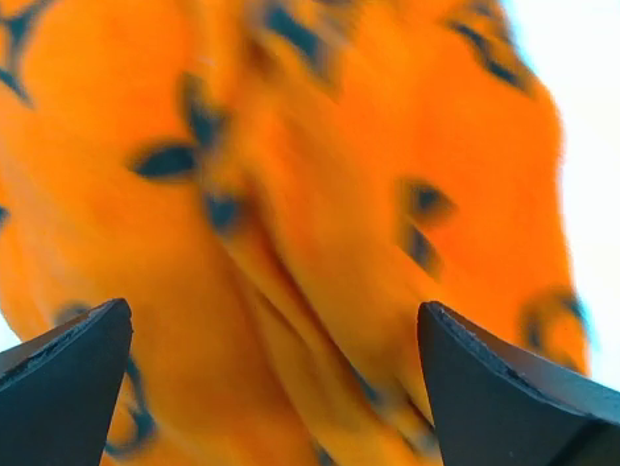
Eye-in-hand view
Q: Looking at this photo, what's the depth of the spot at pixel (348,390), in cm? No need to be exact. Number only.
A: 17
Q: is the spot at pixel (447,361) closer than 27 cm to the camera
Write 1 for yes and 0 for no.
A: 1
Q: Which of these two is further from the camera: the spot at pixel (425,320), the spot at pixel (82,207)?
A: spot at pixel (82,207)
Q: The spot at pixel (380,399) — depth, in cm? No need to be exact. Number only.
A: 17
